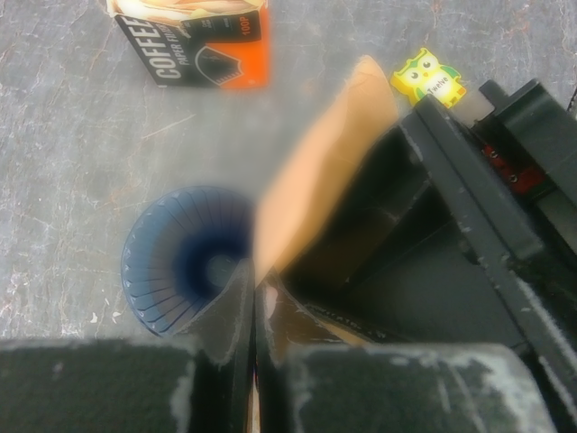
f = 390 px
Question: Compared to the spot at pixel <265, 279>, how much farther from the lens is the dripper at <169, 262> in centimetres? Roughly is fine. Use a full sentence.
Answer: The depth gap between the spot at pixel <265, 279> and the farther dripper at <169, 262> is 14 cm.

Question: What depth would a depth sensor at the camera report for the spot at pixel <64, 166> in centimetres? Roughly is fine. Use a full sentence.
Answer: The range from the camera to the spot at pixel <64, 166> is 44 cm.

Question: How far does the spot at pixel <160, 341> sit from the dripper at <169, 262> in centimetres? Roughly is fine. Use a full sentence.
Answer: Measured point to point, the dripper at <169, 262> and the spot at pixel <160, 341> are 23 cm apart.

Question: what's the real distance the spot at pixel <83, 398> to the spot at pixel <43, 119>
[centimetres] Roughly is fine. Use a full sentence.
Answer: The distance separating the spot at pixel <83, 398> and the spot at pixel <43, 119> is roughly 52 cm.

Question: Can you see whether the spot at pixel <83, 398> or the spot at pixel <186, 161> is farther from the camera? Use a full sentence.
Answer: Of the spot at pixel <83, 398> and the spot at pixel <186, 161>, the camera is farther from the spot at pixel <186, 161>.

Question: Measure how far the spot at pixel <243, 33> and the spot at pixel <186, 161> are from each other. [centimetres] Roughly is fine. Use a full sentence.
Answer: The segment joining the spot at pixel <243, 33> and the spot at pixel <186, 161> has a length of 15 cm.

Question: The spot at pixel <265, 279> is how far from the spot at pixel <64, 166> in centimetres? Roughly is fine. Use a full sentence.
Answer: The direct distance between the spot at pixel <64, 166> and the spot at pixel <265, 279> works out to 42 cm.

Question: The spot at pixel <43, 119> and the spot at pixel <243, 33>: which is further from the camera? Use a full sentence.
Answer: Of the pair the spot at pixel <43, 119> and the spot at pixel <243, 33>, the one farther out is the spot at pixel <43, 119>.

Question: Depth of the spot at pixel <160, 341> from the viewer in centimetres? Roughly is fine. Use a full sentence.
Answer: The spot at pixel <160, 341> has a depth from the camera of 3 cm.

